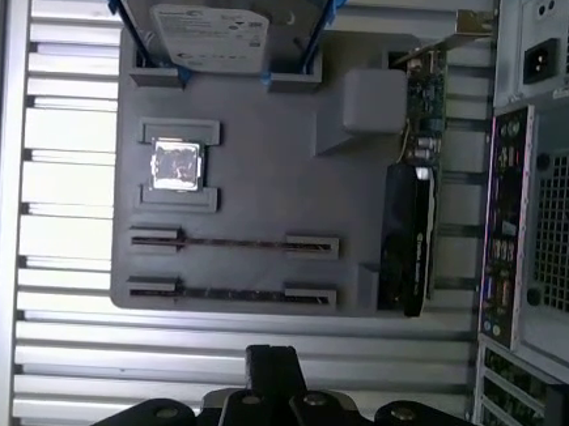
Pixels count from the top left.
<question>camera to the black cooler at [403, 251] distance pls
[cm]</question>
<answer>About 32.1 centimeters.</answer>
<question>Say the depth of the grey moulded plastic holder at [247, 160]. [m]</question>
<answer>About 0.369 meters.</answer>
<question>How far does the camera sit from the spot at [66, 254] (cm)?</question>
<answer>About 36.4 centimeters.</answer>
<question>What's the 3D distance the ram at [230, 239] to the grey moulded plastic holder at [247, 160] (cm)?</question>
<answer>About 5.8 centimeters.</answer>
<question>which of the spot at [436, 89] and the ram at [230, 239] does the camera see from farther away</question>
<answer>The ram at [230, 239].</answer>
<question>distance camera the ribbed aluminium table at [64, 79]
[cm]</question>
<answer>About 36.1 centimeters.</answer>
